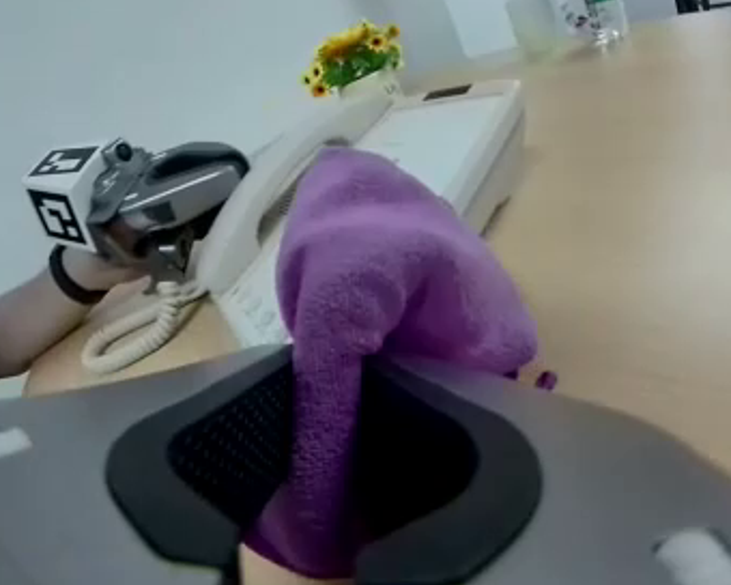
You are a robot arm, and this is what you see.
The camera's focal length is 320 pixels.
> Is the spot at (x=351, y=237) nearer than 15 cm to the camera or not?
yes
> Is distance camera to the spot at (x=218, y=196) smaller than 9.9 cm?
no
> How far away does the spot at (x=69, y=130) sit from the point where this was shot?
From the viewpoint of this photo, the spot at (x=69, y=130) is 50.1 cm away.
> Determine whether the spot at (x=267, y=52) is positioned at a distance of less than 200 cm from the camera.
yes
> Identify the one closer to the camera: the spot at (x=164, y=84) or the spot at (x=241, y=388).
Comparing how far the spot at (x=164, y=84) and the spot at (x=241, y=388) are from the camera, the nearer is the spot at (x=241, y=388).
> What depth does the camera see the spot at (x=635, y=140) at?
Seen from the camera, the spot at (x=635, y=140) lies at a depth of 18.6 cm.
> What distance separates the spot at (x=635, y=140) from the spot at (x=267, y=52)?
Going straight from the spot at (x=635, y=140) to the spot at (x=267, y=52) covers 92.7 cm.
> Tell me the distance between the spot at (x=218, y=196) and the spot at (x=241, y=388).
The real-world distance between the spot at (x=218, y=196) and the spot at (x=241, y=388) is approximately 21.4 cm.
